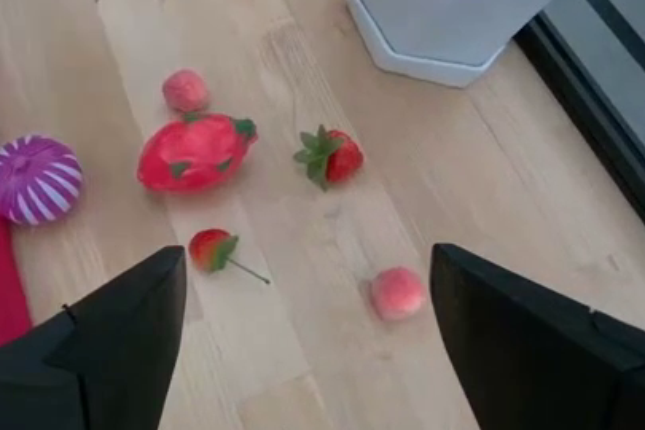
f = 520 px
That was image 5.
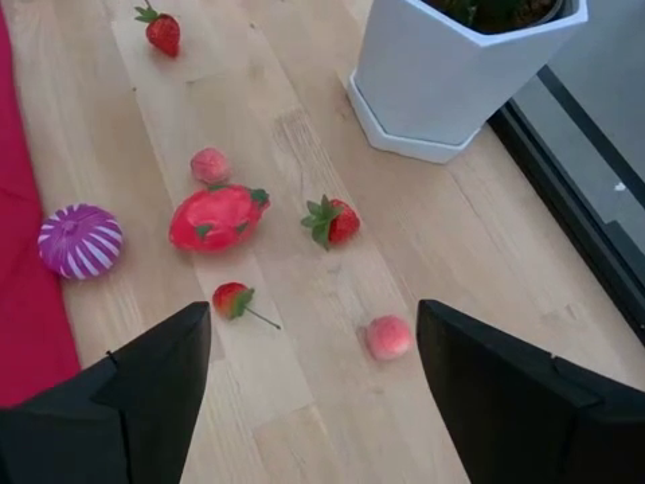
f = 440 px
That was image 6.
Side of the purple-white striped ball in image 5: left.
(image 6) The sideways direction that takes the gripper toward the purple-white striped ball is left.
